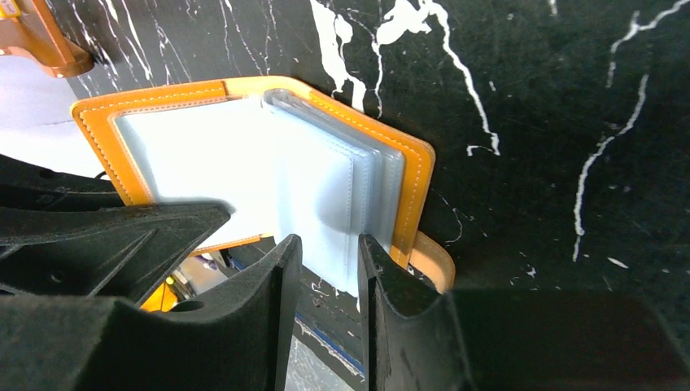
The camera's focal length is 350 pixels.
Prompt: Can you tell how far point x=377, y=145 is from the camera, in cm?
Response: I'd estimate 12.3 cm.

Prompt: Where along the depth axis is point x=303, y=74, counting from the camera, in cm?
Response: It's about 14.3 cm away.

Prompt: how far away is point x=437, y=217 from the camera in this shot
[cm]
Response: It's 13.4 cm away.

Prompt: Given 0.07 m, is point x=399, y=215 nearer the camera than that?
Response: nope

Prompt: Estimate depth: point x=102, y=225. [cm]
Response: Approximately 15.7 cm.

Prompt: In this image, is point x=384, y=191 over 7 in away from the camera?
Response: nope

